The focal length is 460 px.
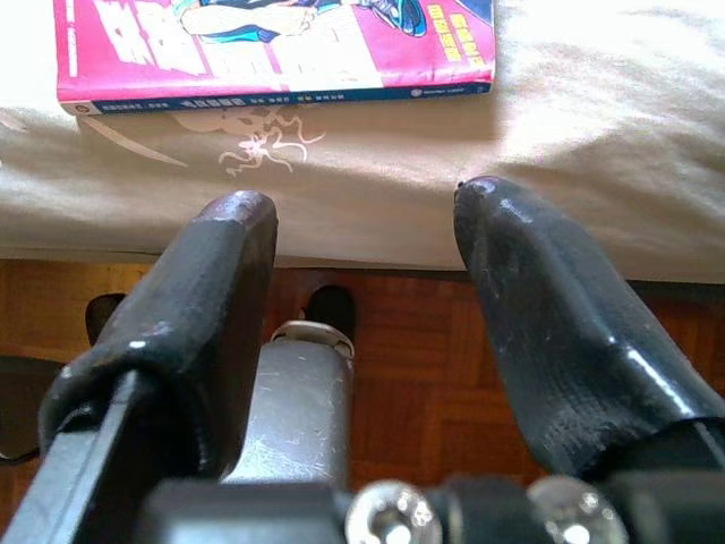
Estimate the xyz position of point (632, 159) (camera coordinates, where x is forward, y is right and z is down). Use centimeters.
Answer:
(22.6, 13.8, -5.4)

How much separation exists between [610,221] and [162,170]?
0.803ft

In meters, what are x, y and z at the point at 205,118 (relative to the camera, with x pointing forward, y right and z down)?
(0.228, -0.078, -0.075)

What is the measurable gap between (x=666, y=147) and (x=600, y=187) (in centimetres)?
3.4

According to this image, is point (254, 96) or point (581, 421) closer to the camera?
point (581, 421)

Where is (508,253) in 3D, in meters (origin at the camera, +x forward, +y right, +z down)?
(0.074, 0.024, -0.002)

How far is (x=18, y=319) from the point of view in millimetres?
723

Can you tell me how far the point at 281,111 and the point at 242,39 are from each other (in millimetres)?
39

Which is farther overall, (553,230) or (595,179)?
(595,179)

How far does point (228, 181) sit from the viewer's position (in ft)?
0.80

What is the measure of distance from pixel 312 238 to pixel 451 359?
50.5cm

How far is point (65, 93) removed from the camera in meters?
0.23

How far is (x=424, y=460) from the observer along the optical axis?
2.370ft

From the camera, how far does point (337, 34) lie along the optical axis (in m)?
0.22

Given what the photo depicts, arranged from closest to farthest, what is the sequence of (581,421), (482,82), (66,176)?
(581,421) → (482,82) → (66,176)

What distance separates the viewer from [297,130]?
0.744ft

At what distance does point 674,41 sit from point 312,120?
175 millimetres

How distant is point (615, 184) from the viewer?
234 mm

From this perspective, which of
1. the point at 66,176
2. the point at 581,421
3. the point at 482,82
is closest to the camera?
the point at 581,421

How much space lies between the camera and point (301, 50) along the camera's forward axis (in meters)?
0.22

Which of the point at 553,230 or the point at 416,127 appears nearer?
the point at 553,230

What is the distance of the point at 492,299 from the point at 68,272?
796mm

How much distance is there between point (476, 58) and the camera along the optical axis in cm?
21.1
